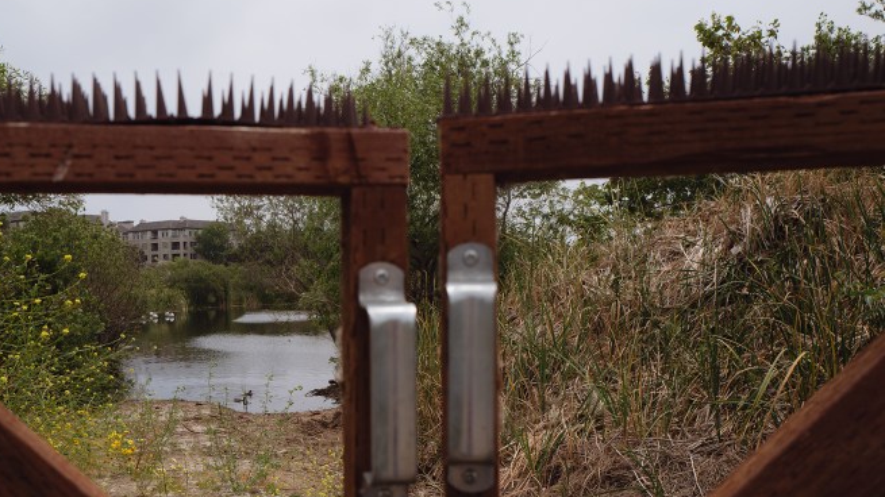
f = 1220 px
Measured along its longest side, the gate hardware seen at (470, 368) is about 6.7 in.
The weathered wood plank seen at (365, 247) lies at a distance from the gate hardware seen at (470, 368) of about 4.3 in.
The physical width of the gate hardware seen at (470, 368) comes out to 1.2 in.
